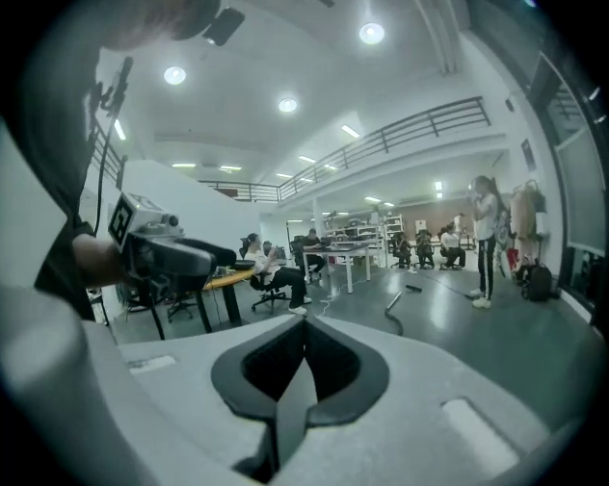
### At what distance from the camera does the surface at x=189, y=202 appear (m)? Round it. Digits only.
2.9

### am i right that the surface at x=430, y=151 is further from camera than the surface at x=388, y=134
No

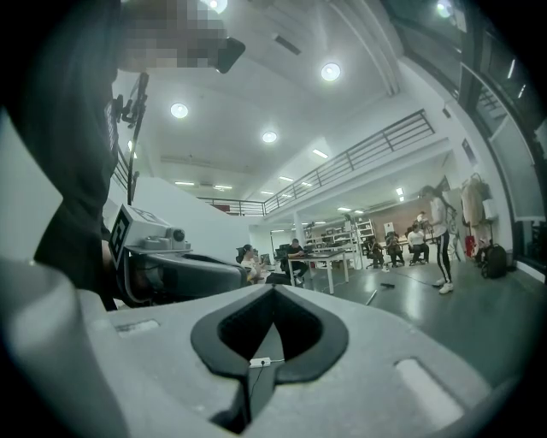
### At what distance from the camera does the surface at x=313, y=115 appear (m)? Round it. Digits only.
3.7

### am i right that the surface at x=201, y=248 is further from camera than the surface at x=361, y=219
No

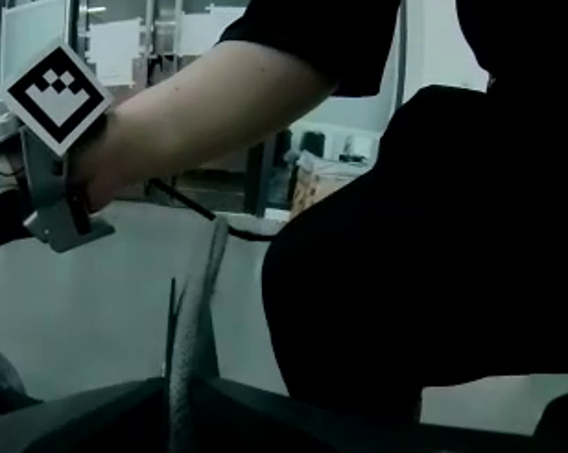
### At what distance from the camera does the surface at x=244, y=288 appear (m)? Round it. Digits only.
1.1

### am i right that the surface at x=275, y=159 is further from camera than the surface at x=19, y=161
Yes

